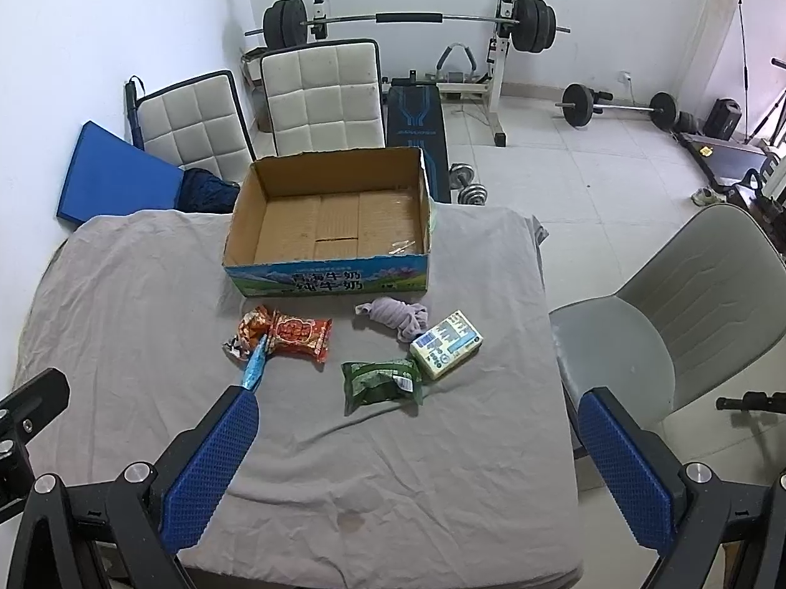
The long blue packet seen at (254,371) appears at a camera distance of 55 cm.
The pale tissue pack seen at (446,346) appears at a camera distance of 58 cm.
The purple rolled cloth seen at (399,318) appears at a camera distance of 62 cm.
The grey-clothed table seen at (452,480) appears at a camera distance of 49 cm.
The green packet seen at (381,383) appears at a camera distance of 55 cm.
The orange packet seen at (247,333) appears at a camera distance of 58 cm.
